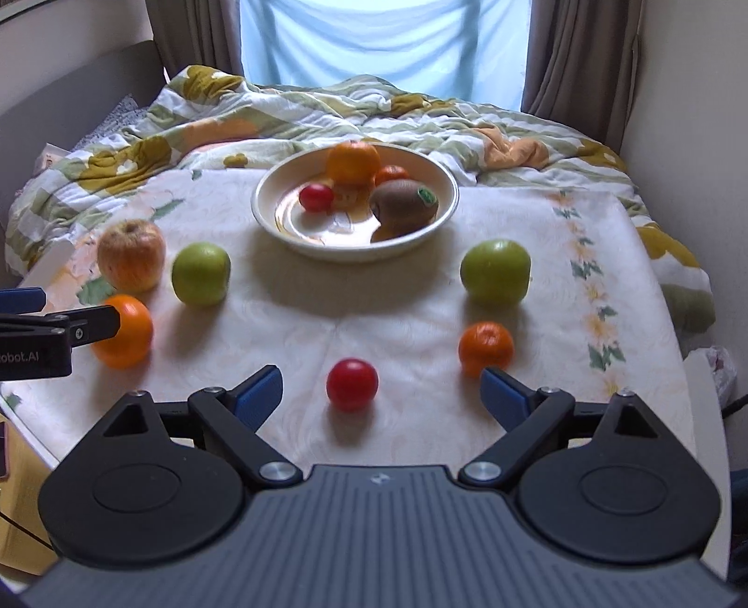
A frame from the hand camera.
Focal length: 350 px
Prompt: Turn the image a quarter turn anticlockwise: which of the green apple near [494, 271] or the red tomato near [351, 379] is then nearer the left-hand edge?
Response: The green apple

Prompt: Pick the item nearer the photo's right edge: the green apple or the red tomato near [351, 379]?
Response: The green apple

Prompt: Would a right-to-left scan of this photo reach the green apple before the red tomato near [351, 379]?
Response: Yes

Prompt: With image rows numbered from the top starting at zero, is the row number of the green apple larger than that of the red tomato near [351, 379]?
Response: No

